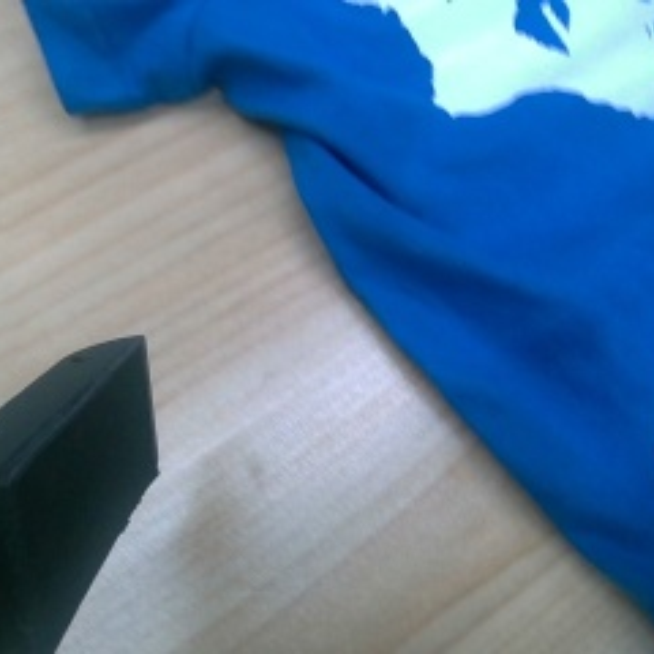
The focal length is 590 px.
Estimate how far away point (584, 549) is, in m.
0.115
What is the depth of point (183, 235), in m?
0.148
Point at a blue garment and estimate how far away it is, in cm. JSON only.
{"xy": [598, 183], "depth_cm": 15.5}
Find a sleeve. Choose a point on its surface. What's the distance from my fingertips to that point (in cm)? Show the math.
Where the fingertips would meet: pixel (400, 360), depth ≈ 11.2 cm
Sleeve: pixel (115, 42), depth ≈ 16.3 cm
Forward = object depth − fingertip depth = 16.3 − 11.2 = 5.1 cm
Right of the fingertips ≈ -7.4 cm
Down from the fingertips ≈ -8.5 cm
Distance = √(forward² + right² + down²) = √(5.1² + (-7.4)² + (-8.5)²) = 12.4 cm
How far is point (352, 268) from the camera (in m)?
0.143
